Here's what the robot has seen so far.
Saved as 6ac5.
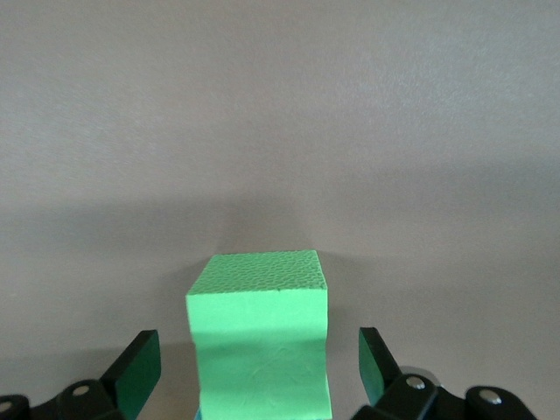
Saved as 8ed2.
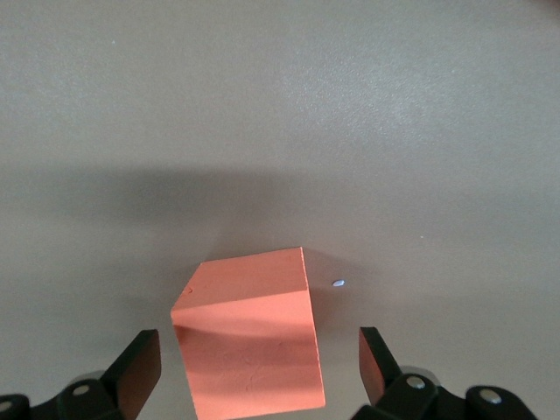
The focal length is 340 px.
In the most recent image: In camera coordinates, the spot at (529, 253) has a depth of 19.9 cm.
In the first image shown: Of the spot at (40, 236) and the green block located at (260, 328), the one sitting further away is the spot at (40, 236).
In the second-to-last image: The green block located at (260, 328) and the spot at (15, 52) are 19.1 cm apart.
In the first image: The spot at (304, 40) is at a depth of 17.6 cm.
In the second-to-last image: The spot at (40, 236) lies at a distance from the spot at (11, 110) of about 7.1 cm.
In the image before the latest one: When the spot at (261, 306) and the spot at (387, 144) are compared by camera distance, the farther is the spot at (387, 144).
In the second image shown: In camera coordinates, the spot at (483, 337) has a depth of 21.0 cm.
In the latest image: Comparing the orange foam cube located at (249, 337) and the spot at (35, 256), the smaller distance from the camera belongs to the orange foam cube located at (249, 337).
